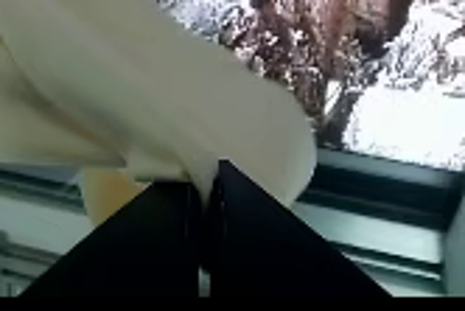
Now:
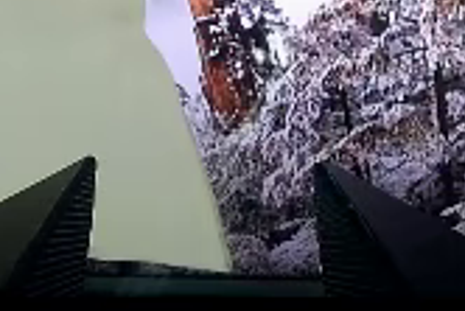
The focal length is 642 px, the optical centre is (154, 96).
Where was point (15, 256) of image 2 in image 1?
on the gripper
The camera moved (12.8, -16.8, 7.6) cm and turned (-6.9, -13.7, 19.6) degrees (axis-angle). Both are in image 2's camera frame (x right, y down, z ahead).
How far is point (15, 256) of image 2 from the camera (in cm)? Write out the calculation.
Match in image 1: it moves with the camera, so can't triangulate
Depth: about 12.8 cm
